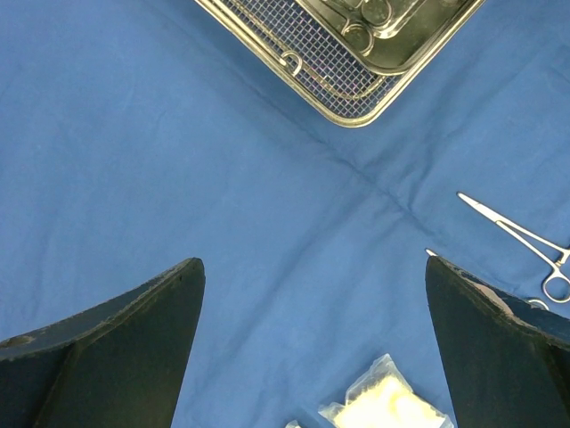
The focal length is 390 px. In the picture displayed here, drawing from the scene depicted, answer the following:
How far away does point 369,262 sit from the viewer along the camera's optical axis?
0.354m

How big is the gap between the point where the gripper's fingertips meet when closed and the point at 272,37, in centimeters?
19.9

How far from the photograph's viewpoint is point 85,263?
0.398m

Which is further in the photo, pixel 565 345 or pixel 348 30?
pixel 348 30

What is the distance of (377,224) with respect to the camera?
347mm

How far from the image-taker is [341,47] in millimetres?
306

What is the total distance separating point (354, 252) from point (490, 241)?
0.124 metres

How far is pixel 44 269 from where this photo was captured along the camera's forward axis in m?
0.405

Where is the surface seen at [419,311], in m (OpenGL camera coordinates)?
(0.127, -0.092, -0.354)

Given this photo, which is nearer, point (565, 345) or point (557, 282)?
point (565, 345)

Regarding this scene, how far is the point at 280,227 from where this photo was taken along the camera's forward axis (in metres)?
0.361

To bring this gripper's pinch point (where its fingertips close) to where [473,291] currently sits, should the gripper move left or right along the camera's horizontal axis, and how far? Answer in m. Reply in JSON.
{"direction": "right", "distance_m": 0.040}

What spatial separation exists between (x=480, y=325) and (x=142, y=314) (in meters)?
0.084

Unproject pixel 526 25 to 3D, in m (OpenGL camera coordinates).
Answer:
(0.201, 0.157, -0.302)

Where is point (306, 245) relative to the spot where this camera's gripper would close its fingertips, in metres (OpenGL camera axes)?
(0.010, -0.010, -0.211)

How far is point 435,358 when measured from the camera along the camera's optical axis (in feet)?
1.176

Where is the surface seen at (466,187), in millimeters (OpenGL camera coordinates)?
(162, 23, -330)

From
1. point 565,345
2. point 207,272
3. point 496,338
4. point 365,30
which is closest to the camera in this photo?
point 565,345

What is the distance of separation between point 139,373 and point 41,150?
0.364m

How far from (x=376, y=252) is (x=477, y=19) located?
0.714ft

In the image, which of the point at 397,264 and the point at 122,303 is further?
the point at 397,264

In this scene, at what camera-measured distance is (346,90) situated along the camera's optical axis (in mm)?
285

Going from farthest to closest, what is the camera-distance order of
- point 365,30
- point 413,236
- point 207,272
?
point 207,272 > point 413,236 > point 365,30

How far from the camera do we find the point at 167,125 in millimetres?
363

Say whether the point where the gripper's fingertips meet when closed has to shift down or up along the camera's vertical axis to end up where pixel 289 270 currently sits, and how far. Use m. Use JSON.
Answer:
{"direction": "down", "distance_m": 0.034}

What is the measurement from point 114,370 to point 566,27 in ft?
1.285

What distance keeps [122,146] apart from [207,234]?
114 millimetres
